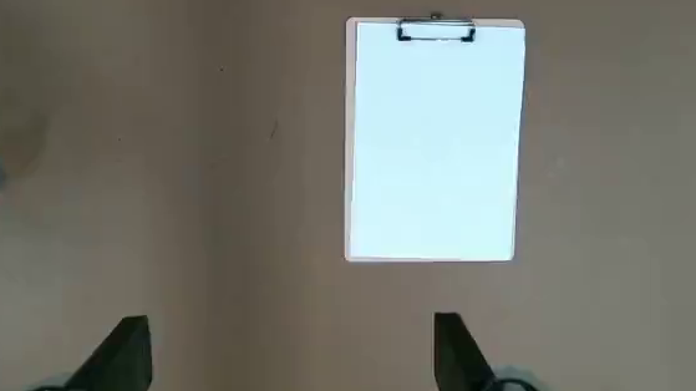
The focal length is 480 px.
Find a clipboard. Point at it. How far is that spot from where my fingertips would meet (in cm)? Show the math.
Where the fingertips would meet: pixel (296, 316), depth ≈ 15.6 cm
Clipboard: pixel (433, 82), depth ≈ 60.4 cm
Forward = object depth - fingertip depth = 60.4 - 15.6 = 44.8 cm
Right of the fingertips ≈ 14.7 cm
Down from the fingertips ≈ -13.6 cm
Straight-line distance = √(forward² + right² + down²) = √(44.8² + 14.7² + (-13.6)²) = 49.1 cm
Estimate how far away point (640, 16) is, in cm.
60.2
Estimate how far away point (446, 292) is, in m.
0.630
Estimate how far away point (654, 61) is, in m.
0.607
